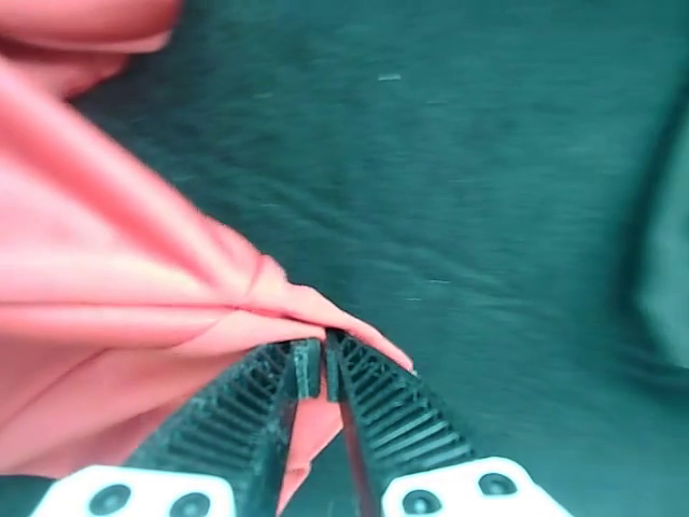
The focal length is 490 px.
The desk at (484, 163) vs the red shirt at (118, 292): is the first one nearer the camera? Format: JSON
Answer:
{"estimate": false}
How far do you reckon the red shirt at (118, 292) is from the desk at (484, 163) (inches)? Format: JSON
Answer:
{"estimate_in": 5.0}
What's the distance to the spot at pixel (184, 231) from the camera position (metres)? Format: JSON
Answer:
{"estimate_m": 0.131}
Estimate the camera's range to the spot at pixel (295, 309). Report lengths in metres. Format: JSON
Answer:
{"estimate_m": 0.131}
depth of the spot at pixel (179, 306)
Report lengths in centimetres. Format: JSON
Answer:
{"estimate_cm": 13.1}
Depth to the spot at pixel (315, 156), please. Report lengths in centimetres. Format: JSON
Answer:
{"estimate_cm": 17.4}
